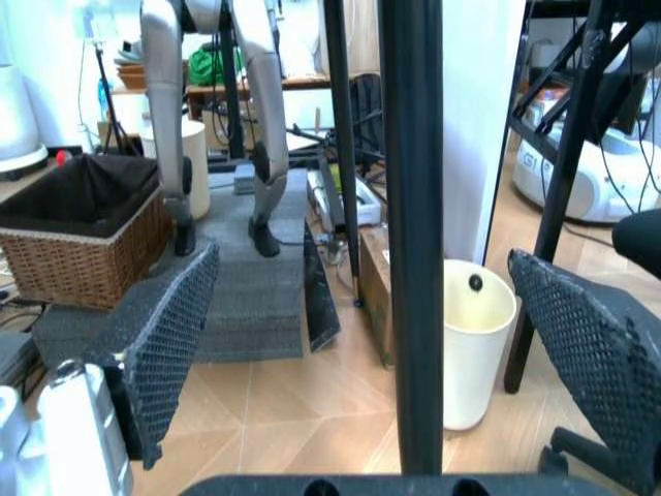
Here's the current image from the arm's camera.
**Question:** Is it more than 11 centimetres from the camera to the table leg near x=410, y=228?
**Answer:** yes

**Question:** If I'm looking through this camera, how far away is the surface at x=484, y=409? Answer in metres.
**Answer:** 0.799 metres

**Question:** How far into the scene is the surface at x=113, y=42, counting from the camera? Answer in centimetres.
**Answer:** 219.0 centimetres

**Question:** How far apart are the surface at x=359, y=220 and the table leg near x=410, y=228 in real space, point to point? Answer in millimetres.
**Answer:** 1283 millimetres

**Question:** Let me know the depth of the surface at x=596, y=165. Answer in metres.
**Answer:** 1.460 metres

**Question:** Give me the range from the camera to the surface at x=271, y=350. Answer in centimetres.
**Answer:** 97.9 centimetres

